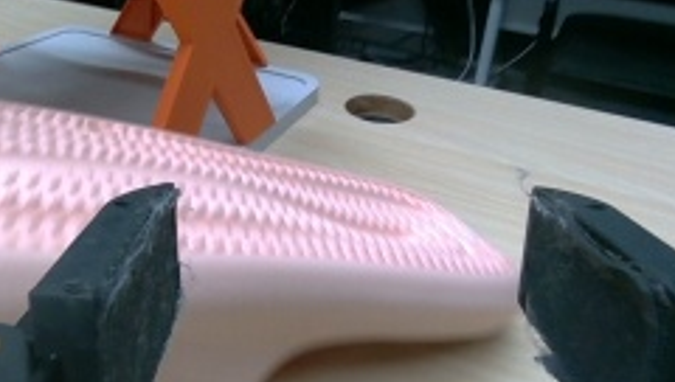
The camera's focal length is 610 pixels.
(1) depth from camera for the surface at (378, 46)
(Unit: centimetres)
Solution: 244.6 cm
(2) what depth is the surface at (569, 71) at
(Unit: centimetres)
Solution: 120.2 cm
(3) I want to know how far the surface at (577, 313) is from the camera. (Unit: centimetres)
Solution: 8.7 cm
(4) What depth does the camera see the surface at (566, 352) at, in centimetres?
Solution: 8.9 cm
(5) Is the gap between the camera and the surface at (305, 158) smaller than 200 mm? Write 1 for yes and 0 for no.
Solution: 0
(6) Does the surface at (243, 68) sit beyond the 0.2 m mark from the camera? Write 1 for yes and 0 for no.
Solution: 1
